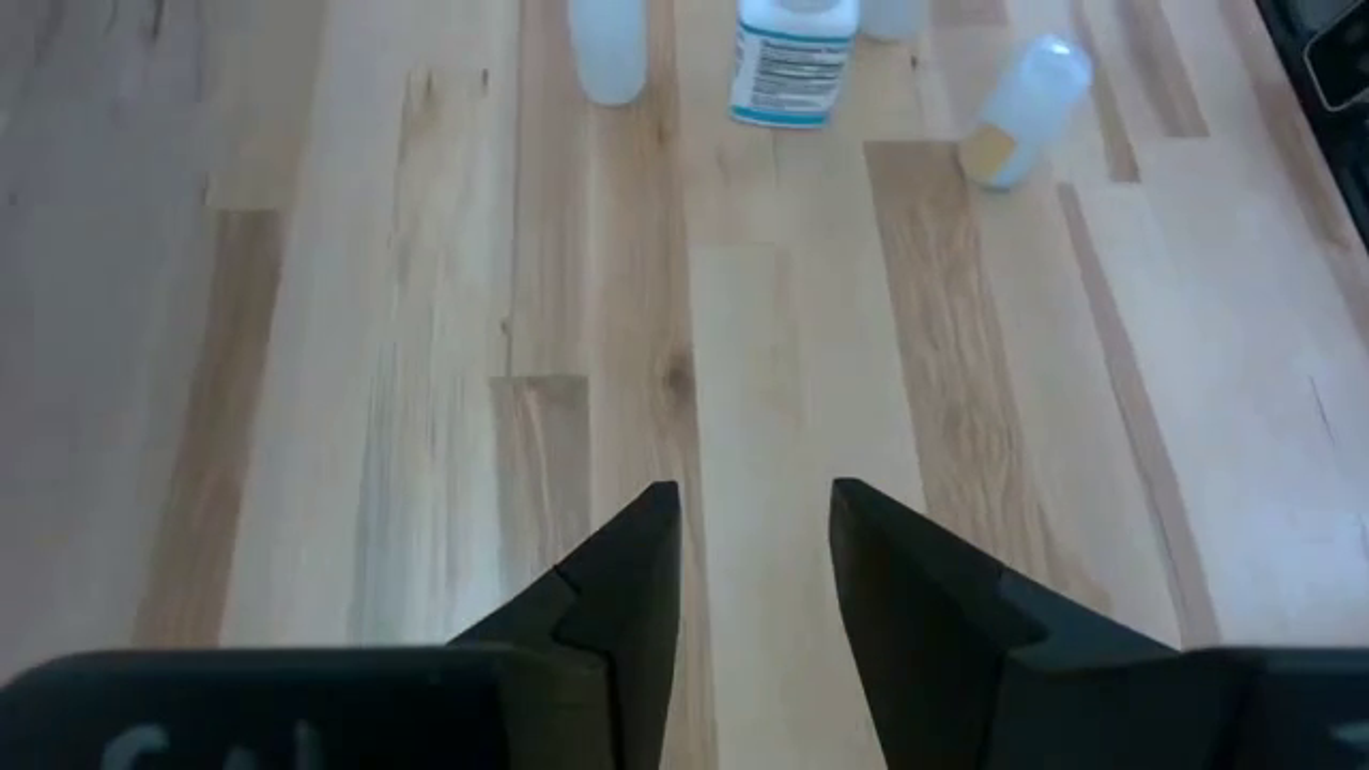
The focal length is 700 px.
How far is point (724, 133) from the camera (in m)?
0.332
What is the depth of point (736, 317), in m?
0.298
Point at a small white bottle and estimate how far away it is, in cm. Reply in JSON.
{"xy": [1038, 95], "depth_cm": 27.8}
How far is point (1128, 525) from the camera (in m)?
0.276
